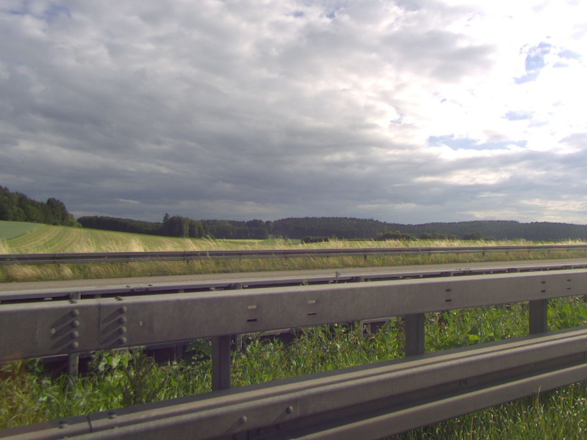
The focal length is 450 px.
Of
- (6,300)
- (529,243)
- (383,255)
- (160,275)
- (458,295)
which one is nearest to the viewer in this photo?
(6,300)

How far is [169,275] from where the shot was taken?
13.9m

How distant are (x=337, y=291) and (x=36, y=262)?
40.3ft

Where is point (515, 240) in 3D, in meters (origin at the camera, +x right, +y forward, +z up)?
(12.90, 26.30, -1.16)

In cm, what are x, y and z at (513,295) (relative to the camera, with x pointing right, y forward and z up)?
(154, 316, -51)

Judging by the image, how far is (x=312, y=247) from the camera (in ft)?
60.8

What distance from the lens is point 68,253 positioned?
1412 centimetres

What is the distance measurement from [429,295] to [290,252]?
8011mm

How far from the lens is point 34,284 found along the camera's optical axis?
11465mm

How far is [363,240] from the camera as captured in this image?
22199mm

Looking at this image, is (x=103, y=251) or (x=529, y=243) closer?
(x=103, y=251)

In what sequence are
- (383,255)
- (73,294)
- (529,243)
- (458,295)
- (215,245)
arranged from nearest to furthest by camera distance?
1. (73,294)
2. (458,295)
3. (215,245)
4. (383,255)
5. (529,243)

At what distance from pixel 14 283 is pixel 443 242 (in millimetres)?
18592

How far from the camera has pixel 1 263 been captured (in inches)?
520

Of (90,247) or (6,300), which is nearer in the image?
(6,300)

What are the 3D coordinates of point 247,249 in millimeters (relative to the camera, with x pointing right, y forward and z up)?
(-1727, 17060, -1054)

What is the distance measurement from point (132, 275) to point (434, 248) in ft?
47.2

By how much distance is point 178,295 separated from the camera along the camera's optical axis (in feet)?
34.1

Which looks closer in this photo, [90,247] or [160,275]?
[160,275]

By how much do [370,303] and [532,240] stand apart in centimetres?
2075

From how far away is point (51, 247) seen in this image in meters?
14.1

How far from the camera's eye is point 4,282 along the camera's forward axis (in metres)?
11.9

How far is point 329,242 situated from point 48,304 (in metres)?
12.8
